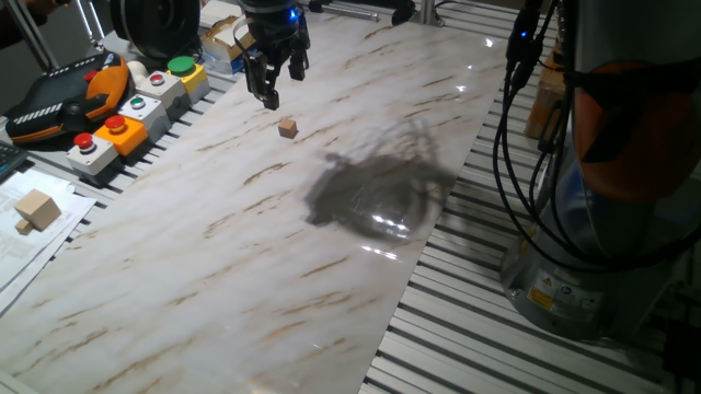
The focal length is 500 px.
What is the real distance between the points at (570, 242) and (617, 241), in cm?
5.6
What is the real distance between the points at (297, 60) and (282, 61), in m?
0.062
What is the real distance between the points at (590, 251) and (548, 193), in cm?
9.9
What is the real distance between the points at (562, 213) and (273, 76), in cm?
46.6
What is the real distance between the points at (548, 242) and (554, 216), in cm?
3.8
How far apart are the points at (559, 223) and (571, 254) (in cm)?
4.3
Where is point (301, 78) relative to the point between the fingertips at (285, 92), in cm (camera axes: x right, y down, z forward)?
2.6, -2.9, 2.0
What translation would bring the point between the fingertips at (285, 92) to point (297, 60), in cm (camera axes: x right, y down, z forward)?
2.1, -5.3, -0.3
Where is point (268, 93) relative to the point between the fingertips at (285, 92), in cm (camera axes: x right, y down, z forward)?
-1.8, 1.4, -5.7
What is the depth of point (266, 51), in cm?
75.0
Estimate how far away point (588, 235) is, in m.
0.662
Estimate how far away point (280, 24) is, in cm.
72.2
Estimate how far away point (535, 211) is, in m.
0.728
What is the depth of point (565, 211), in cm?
68.2
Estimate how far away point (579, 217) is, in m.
0.670
